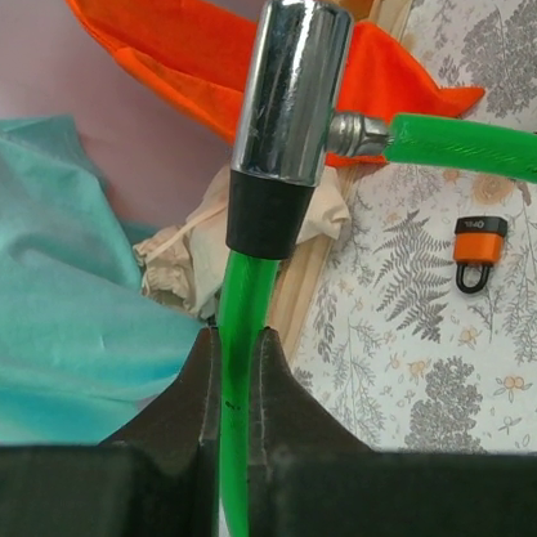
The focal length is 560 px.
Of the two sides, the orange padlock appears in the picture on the right.
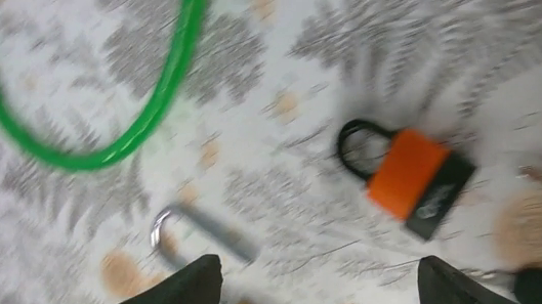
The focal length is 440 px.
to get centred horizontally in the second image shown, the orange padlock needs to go left.
